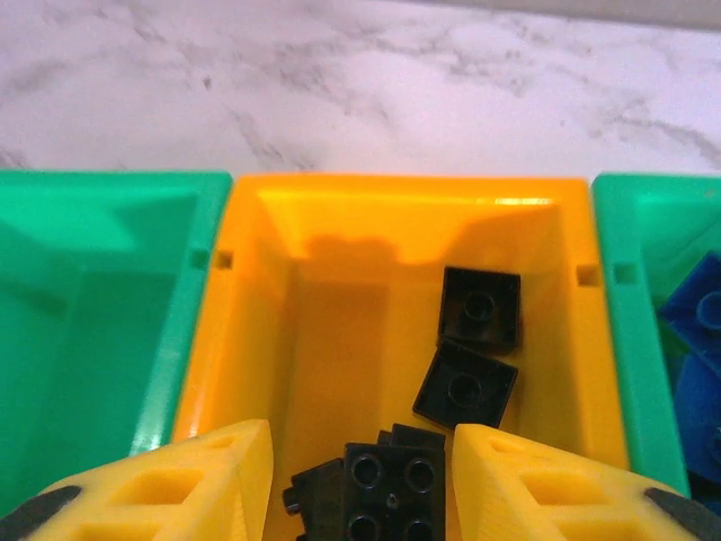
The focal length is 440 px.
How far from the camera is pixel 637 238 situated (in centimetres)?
13.2

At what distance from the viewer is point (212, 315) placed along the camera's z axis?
136 millimetres

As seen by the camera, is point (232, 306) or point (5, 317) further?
point (5, 317)

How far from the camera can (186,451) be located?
75 millimetres

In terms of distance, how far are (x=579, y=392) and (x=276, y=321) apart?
4.40 inches

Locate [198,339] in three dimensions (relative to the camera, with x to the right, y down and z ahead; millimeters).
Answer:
(-49, 20, 134)

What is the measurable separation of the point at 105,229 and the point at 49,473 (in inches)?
4.49

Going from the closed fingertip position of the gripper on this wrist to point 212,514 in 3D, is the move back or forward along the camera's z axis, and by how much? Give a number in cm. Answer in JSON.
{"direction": "back", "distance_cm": 3.2}

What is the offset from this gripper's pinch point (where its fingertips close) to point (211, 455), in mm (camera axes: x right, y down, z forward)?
(-26, -6, -19)

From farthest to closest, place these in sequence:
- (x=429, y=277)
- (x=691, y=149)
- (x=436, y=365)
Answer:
(x=691, y=149), (x=429, y=277), (x=436, y=365)

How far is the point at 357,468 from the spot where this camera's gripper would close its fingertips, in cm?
4.9

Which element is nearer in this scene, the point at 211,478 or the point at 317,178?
the point at 211,478

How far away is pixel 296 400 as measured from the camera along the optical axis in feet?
0.646

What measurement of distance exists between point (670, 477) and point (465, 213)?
0.303 ft

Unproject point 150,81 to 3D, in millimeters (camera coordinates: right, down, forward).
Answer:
(-137, -126, 287)

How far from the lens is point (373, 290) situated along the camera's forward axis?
0.688 ft

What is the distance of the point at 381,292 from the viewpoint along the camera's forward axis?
20.9 cm

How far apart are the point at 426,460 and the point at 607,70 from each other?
0.805ft

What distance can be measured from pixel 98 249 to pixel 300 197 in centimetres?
11.8

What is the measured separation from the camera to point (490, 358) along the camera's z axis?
0.562 ft

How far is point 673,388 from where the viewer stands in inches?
6.35

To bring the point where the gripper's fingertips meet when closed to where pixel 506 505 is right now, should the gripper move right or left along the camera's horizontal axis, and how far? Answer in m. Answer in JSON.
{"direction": "right", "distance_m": 0.020}

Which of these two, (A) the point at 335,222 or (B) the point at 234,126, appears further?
(B) the point at 234,126

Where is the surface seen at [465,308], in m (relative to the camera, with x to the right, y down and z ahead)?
(0.044, 0.014, 0.184)

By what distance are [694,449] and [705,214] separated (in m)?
0.079

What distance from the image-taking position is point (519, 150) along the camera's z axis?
24.0 centimetres

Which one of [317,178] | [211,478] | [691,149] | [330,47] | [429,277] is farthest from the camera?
[330,47]
